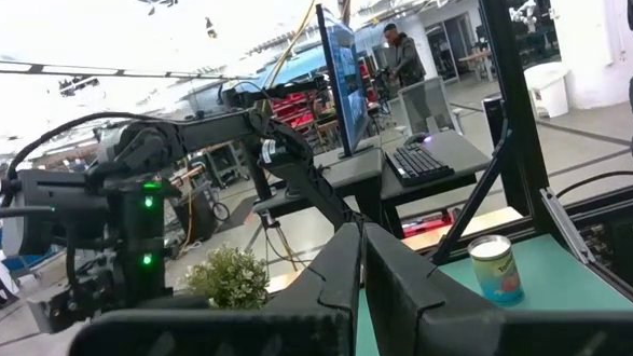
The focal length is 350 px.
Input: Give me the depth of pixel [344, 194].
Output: 45.0 inches.
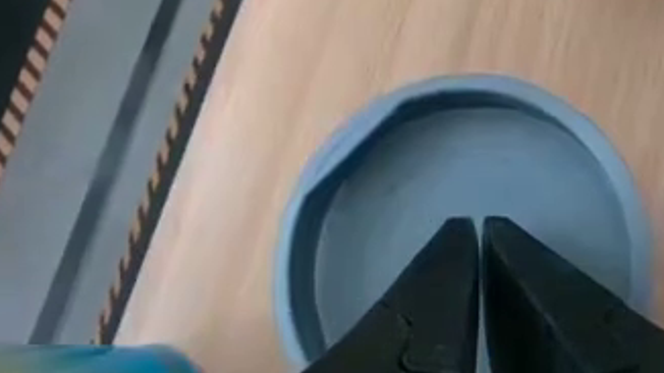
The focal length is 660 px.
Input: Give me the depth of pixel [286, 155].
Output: 9.2 inches.
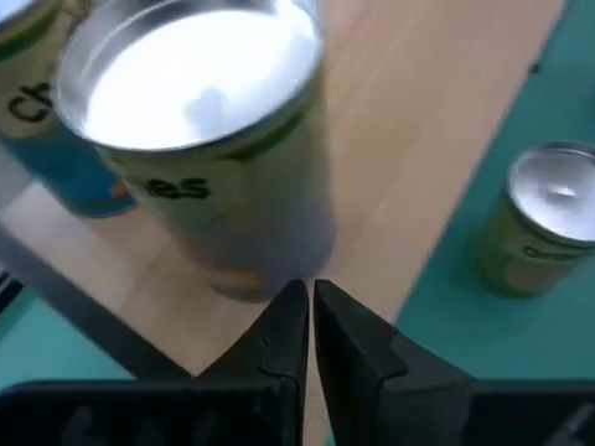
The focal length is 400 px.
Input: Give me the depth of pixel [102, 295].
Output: 6.8 inches.
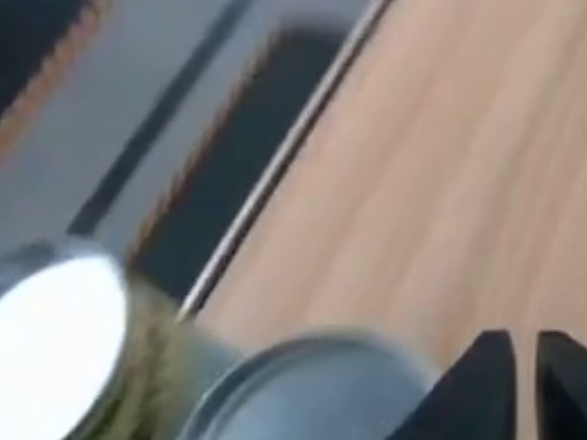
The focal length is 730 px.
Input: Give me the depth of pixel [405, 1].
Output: 14.1 inches.
